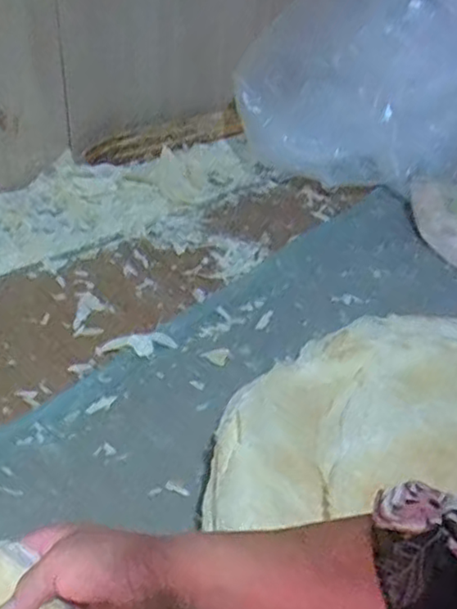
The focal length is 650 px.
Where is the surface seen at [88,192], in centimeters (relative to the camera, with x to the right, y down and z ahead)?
(-20.6, -16.4, 97.6)

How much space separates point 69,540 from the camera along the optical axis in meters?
0.404

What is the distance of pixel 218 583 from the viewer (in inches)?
14.62

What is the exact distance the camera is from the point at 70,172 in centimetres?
101.2

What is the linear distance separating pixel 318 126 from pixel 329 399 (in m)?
0.567

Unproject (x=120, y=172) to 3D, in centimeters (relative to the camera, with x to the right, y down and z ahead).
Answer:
(-16.4, -20.1, 101.3)

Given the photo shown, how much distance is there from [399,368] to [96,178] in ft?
1.871

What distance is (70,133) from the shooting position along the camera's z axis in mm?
1018

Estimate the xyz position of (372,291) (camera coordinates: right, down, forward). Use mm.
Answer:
(183, -16, 824)

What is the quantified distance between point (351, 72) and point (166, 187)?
370mm

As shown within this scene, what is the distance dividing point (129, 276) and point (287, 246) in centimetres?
22.3

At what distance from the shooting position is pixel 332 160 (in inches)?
41.03

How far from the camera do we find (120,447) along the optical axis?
59.6 cm

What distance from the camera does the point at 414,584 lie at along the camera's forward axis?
32.7 cm

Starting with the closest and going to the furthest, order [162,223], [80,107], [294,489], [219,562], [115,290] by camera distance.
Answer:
1. [219,562]
2. [294,489]
3. [115,290]
4. [162,223]
5. [80,107]

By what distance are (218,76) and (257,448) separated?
83.5 centimetres

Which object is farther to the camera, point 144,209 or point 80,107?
point 80,107

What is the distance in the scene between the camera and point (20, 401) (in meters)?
0.637

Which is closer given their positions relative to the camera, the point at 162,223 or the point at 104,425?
the point at 104,425

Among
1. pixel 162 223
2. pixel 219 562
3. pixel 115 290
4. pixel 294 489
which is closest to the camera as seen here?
pixel 219 562

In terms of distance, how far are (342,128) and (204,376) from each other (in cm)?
54.1

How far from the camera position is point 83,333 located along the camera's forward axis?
0.724m

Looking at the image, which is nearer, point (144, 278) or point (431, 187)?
point (144, 278)
